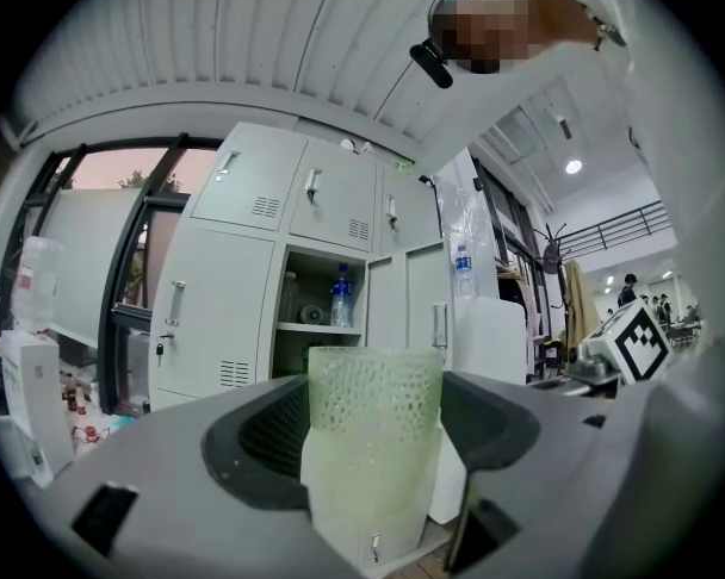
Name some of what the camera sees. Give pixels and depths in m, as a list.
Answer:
- cup [373,433]: 0.064 m

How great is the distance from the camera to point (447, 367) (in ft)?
1.070

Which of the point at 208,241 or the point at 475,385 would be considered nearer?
the point at 475,385

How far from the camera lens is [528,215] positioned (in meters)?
4.066

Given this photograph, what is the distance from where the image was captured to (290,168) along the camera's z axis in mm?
509

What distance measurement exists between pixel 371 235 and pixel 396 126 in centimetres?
157.0

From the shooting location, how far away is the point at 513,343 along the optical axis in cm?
62.8

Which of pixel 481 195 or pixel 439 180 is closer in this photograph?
pixel 439 180

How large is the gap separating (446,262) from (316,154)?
591mm

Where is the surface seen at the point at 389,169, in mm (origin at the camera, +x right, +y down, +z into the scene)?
(113, -522, 693)

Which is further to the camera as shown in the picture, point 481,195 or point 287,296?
point 481,195

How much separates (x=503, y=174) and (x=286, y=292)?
5503 mm

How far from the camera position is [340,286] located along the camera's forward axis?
2.067 ft

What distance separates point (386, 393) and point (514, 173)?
6.157 metres

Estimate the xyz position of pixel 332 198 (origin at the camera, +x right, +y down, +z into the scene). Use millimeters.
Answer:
(-101, -299, 550)

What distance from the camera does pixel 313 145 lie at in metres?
0.562

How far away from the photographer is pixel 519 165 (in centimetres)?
314.7

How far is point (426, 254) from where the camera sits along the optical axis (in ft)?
1.411
